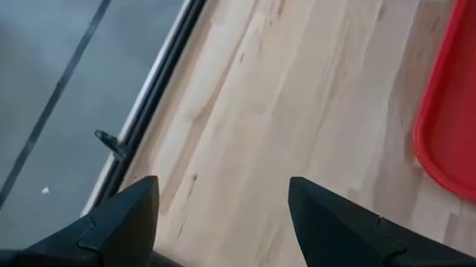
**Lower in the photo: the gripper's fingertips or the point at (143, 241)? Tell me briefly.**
The point at (143, 241) is lower in the photo.

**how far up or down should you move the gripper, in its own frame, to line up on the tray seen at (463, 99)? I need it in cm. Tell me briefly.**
You'd move 2.3 centimeters down.

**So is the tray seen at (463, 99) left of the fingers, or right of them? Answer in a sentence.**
Aligning the TCP with the tray seen at (463, 99) requires a shift to the right.

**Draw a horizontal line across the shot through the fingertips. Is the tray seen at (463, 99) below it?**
No.

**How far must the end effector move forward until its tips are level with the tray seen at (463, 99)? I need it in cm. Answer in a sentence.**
To be level with the tray seen at (463, 99), the gripper must still advance 25.5 centimeters.

